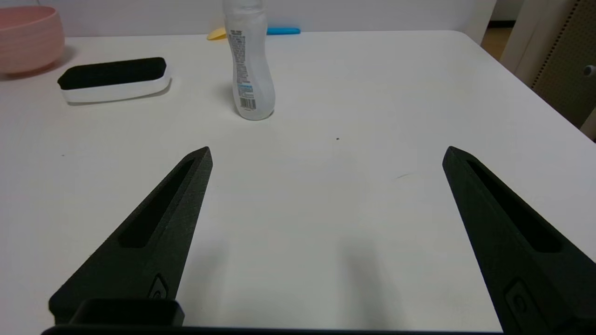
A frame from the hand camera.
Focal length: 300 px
Input: Okay, the point at x=572, y=103 versus the point at x=88, y=146: which one's closer to the camera?
1. the point at x=88, y=146
2. the point at x=572, y=103
Output: 1.
Input: Okay, the point at x=52, y=290 versus the point at x=419, y=130: which one's closer to the camera?
1. the point at x=52, y=290
2. the point at x=419, y=130
Output: 1.
Input: Okay, the point at x=287, y=49 versus the point at x=305, y=235: which one's closer to the camera?
1. the point at x=287, y=49
2. the point at x=305, y=235
Output: 2.
